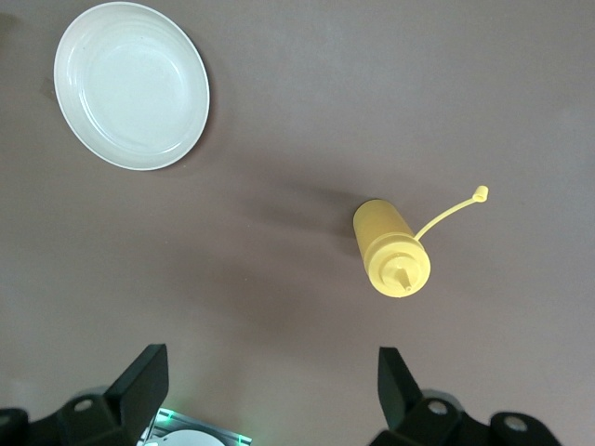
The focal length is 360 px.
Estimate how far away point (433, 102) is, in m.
0.460
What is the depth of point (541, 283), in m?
0.530
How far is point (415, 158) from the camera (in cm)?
48.3
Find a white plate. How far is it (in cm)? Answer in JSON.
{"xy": [131, 85], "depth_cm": 46.9}
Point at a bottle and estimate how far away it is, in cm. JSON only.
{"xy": [390, 245], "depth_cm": 36.0}
